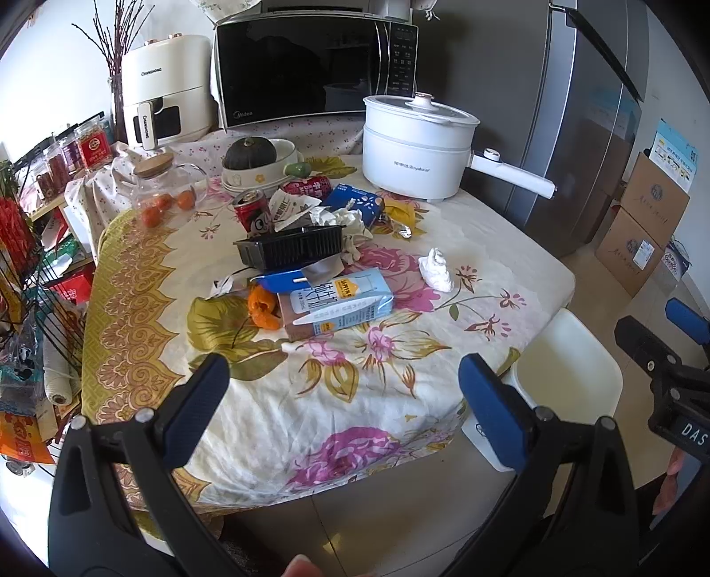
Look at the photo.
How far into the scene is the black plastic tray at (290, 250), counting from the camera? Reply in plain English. The black plastic tray at (290, 250) lies at roughly 11.1 inches from the camera.
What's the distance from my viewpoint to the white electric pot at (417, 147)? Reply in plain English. Measured from the camera, the white electric pot at (417, 147) is 16.4 inches away.
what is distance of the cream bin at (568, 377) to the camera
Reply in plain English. Judging by eye, the cream bin at (568, 377) is 15.2 inches from the camera.
